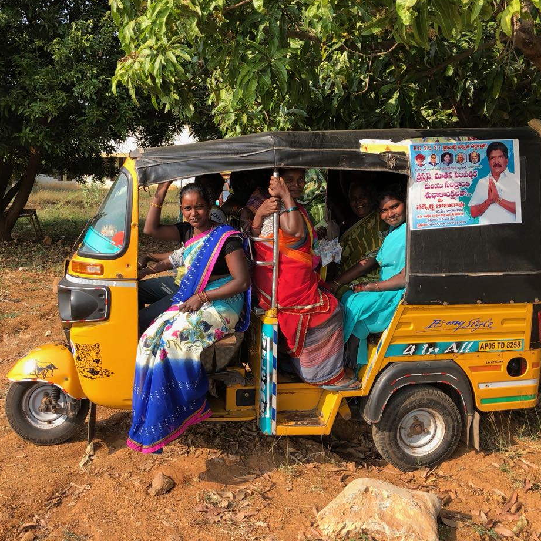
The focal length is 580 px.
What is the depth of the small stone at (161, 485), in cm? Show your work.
Edge pixels: (167, 475), (152, 496)
Actual size ≈ 16.5 cm
Apparent size = √((167 - 152)² + (496 - 475)²) = 26 px
Distance from the camera = focal length × actual size / apparent size = 580 × 16.5 / 26 = 368.1 cm
